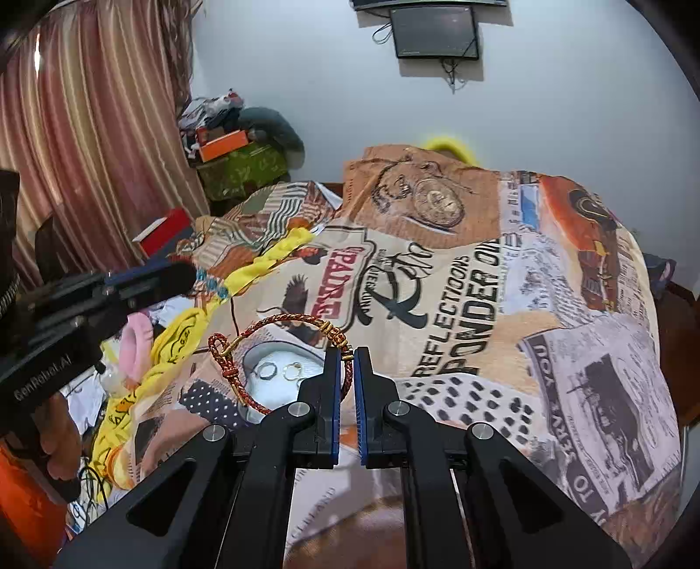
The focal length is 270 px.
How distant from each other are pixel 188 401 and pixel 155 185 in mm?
1727

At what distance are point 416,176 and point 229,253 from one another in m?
0.603

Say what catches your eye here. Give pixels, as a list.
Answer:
- braided red-gold bracelet (280, 322)

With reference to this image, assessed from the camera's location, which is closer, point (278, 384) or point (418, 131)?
point (278, 384)

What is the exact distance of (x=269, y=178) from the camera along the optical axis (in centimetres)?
159.3

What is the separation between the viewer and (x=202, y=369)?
30.0 cm

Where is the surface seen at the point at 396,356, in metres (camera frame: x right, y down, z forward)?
(0.059, 0.071, 0.282)

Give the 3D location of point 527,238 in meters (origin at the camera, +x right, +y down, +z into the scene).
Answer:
(0.321, -0.088, 0.378)

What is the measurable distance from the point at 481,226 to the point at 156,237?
1.225 meters

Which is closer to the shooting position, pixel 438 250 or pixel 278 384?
pixel 278 384

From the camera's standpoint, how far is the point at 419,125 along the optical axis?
1.184m

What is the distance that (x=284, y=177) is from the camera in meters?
1.760

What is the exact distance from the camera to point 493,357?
0.216 meters

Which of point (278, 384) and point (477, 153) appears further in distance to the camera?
point (477, 153)

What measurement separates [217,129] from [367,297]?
1.506m

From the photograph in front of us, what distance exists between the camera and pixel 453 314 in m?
0.299

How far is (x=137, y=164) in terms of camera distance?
4.056 feet

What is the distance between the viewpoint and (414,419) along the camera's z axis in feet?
0.239
